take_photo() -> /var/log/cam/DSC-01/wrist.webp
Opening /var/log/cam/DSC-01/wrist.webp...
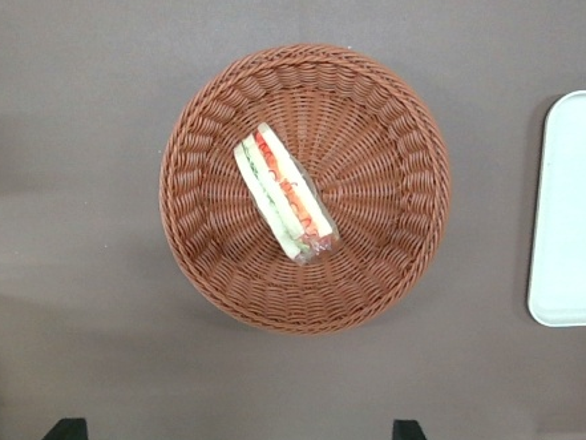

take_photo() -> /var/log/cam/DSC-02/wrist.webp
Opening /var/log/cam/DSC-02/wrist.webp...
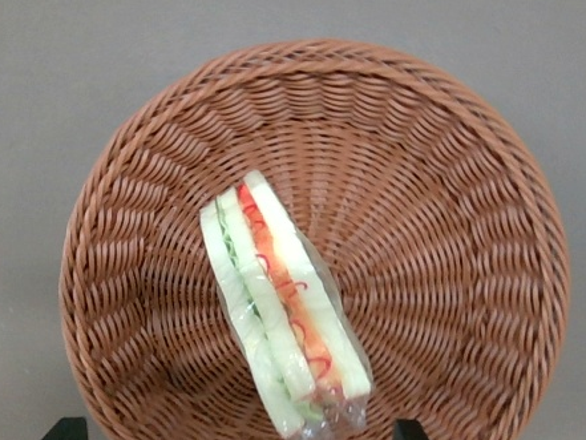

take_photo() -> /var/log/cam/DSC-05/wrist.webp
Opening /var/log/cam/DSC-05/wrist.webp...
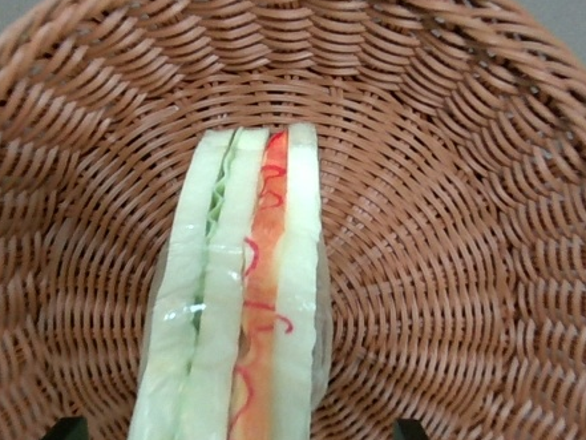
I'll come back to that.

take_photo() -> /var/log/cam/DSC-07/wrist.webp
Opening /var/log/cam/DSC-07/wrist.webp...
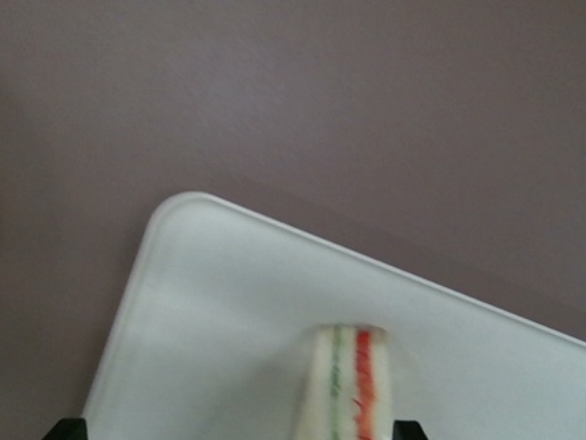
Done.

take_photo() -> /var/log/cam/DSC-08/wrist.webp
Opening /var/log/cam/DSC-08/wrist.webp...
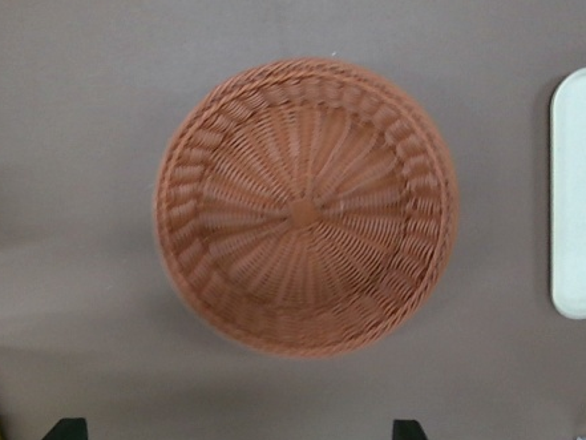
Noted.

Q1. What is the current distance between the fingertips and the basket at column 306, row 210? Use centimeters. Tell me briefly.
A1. Approximately 39.4 cm.

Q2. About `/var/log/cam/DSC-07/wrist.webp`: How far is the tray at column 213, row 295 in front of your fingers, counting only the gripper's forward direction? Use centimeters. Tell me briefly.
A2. Looks like 20.5 cm.

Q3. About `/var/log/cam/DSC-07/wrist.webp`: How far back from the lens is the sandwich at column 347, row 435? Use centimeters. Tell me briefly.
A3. Close to 32.4 cm.

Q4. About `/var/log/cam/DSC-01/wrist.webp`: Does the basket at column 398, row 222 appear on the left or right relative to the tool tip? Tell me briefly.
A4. Right, that's it.

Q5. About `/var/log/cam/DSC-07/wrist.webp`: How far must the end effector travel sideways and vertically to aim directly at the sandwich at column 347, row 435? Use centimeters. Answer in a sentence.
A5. Jog 5.4 cm to the right and 8.3 cm down.

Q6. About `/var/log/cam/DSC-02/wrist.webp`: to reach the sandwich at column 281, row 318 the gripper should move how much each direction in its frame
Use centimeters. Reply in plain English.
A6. Roughly 1.2 cm to the right, 1.2 cm up and 8.4 cm forward.

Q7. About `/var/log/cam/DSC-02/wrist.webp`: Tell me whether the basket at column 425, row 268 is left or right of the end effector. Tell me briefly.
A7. The basket at column 425, row 268? right.

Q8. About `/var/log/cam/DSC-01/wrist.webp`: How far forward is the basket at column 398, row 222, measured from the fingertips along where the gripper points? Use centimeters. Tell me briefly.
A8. Approx. 41.2 cm.

